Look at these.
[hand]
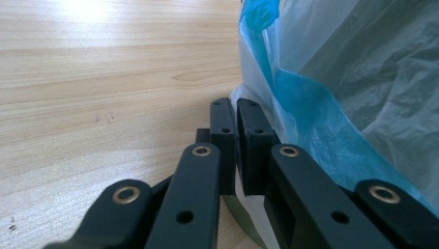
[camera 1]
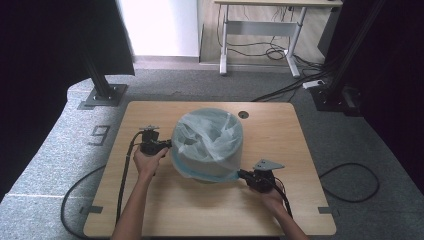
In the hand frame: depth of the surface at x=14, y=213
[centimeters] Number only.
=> 12.3
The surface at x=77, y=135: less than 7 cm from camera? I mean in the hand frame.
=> no
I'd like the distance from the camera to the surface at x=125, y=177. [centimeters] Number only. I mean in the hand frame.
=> 15.9
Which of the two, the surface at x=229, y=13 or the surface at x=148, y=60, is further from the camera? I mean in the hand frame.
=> surface at x=229, y=13
